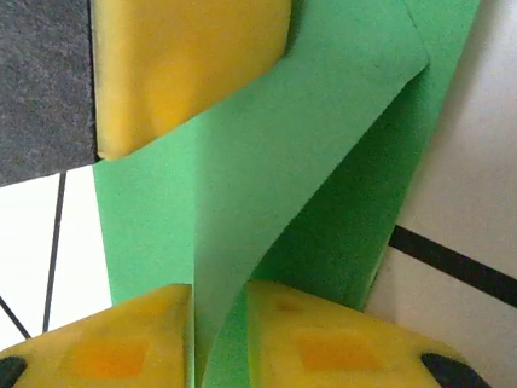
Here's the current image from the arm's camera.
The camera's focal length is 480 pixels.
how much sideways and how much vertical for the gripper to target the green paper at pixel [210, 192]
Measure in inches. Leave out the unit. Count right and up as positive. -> (-0.1, 0.5)
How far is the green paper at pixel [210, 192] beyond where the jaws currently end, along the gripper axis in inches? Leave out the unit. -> 0.8
